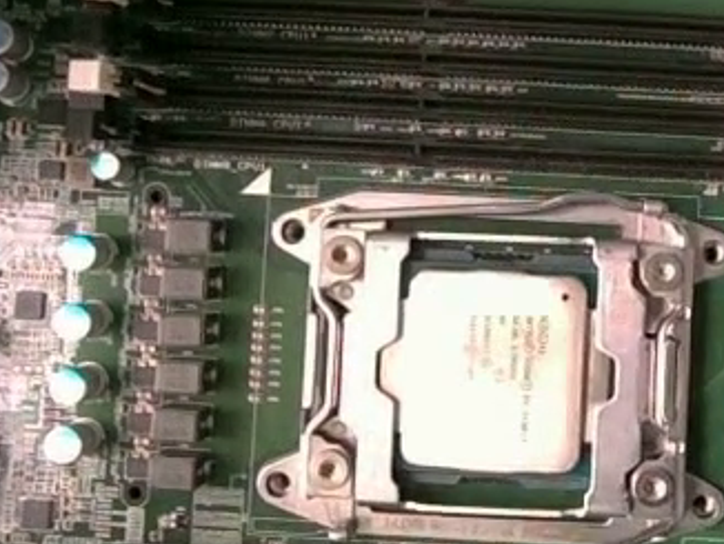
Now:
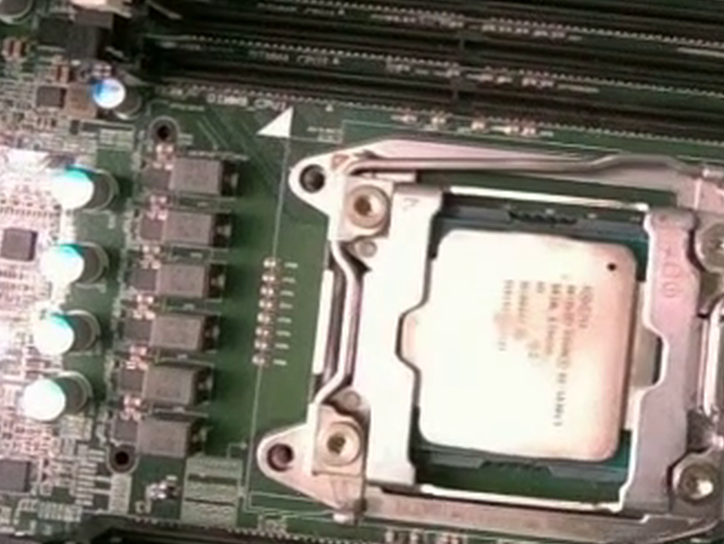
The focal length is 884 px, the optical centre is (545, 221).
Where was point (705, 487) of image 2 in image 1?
[660, 490]
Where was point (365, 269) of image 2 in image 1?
[344, 311]
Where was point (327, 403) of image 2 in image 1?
[317, 433]
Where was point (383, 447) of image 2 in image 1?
[369, 470]
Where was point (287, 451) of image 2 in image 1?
[283, 478]
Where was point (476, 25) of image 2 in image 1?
[433, 84]
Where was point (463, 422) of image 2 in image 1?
[439, 444]
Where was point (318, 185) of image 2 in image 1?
[298, 237]
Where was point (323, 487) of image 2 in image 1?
[317, 509]
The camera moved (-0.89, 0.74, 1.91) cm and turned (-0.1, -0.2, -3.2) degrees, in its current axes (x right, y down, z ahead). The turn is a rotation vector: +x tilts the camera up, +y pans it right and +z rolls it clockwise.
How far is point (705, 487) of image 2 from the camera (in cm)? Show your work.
Match in image 1: (660, 490)
Lens distortion: small
Corrected for the turn = (660, 490) rotated by (0.1, 0.2, 3.2) degrees = (648, 495)
Disparity in x = 648 - 705 = -57 px
Pixels from centre = 648 - 545 = 103 px
Depth = (focal length * move right - pixels from centre * move ahead) / disparity = (884 * (-0.89) - 103 * 1.91) / (-57) = (-786.76 - 196.73) / (-57) = -983.49 / (-57) = 17.3 cm
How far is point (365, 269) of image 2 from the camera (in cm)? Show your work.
Match in image 1: (344, 311)
Lens distortion: small
Corrected for the turn = (344, 311) rotated by (0.1, 0.2, 3.2) degrees = (343, 298)
Disparity in y = 298 - 269 = 29 px
Pixels from centre = 298 - 221 = 77 px
Depth = (focal length * move down - pixels from centre * move ahead) / disparity = (884 * 0.74 - 77 * 1.91) / 29 = (654.16 - 147.07) / 29 = 507.09 / 29 = 17.5 cm
